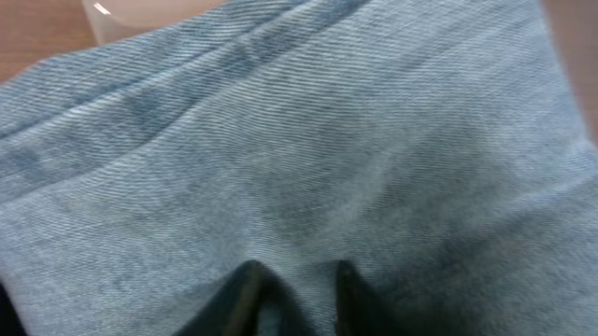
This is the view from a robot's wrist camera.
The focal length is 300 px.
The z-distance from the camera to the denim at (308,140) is 10.7 cm.
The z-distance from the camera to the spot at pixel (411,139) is 11.4 cm.
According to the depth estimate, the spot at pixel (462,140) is 11.8 cm from the camera.
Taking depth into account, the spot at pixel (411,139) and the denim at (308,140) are 4.0 cm apart.
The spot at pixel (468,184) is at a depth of 11.9 cm.
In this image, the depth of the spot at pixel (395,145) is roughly 11.3 cm.
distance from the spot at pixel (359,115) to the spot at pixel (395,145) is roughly 1.8 cm
